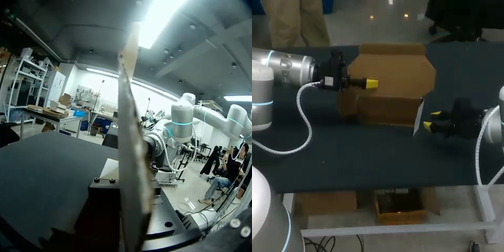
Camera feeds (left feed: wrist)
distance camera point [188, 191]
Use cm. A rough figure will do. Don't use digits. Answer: One hundred fifty-nine centimetres
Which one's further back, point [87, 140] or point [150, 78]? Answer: Point [150, 78]
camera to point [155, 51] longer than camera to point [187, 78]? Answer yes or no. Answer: No
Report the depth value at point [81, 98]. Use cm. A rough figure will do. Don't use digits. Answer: Four hundred forty centimetres
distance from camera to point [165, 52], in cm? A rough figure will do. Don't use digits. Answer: Two hundred seventy-six centimetres
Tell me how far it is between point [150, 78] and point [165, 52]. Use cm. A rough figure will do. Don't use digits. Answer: One hundred sixty-four centimetres
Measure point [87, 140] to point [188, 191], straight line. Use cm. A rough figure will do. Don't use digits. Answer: Two hundred eighty-seven centimetres
